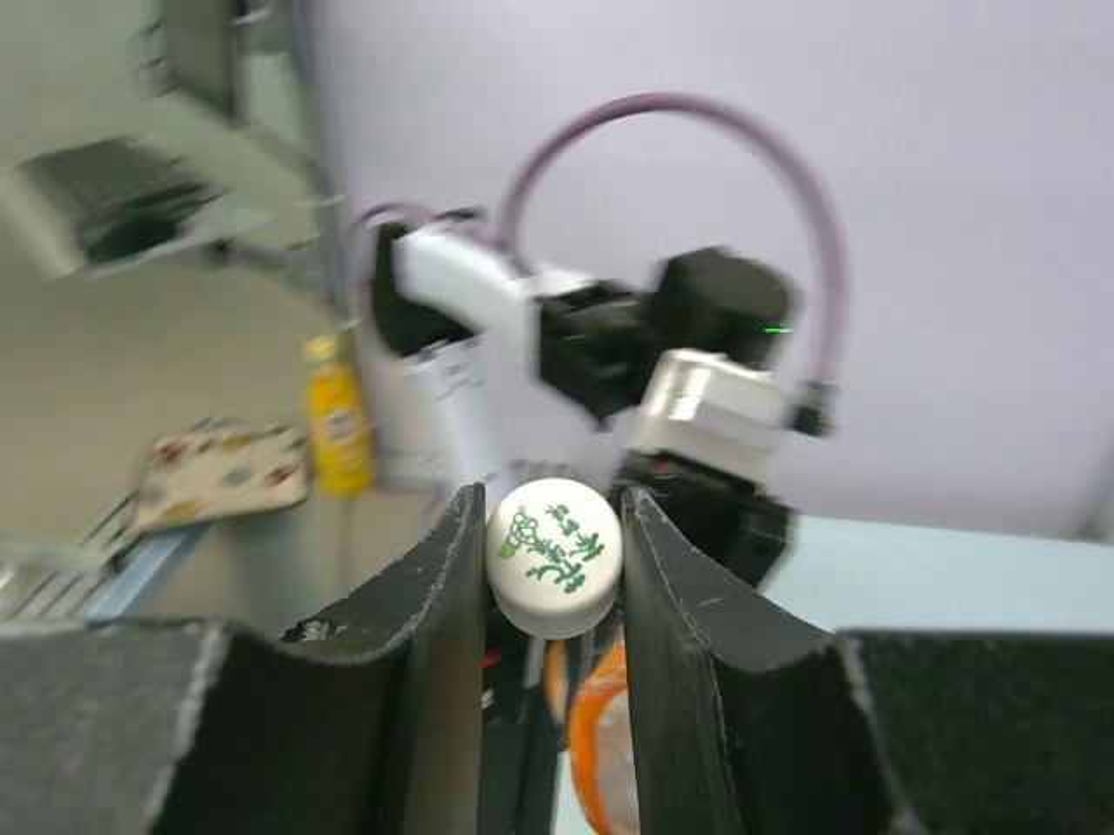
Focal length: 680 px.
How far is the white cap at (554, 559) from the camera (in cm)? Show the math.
Actual span ≈ 3.1 cm
Opposite edges: (554, 477), (554, 639)
Span in pixels = 639 − 477 = 162 px
Distance = focal length × actual span ÷ span in pixels = 680 × 3.1 ÷ 162 = 13.0 cm
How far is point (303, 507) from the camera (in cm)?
90.1
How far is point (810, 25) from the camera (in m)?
0.662
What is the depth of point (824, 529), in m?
0.902
